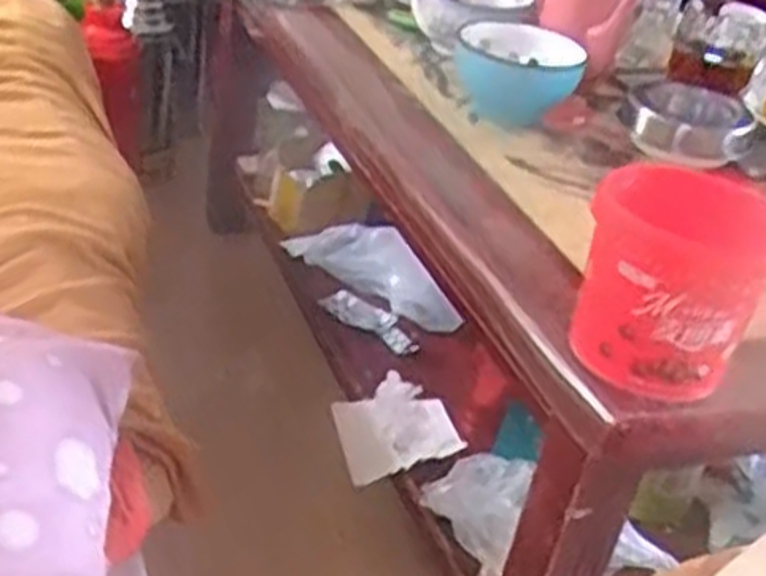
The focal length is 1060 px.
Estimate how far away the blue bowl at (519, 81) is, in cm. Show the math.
Edge pixels: (454, 65), (587, 65)
Actual size ≈ 14.6 cm
Size in the image = 587 - 454 = 133 px
Distance = focal length × actual size / size in the image = 1060 × 14.6 / 133 = 116.4 cm
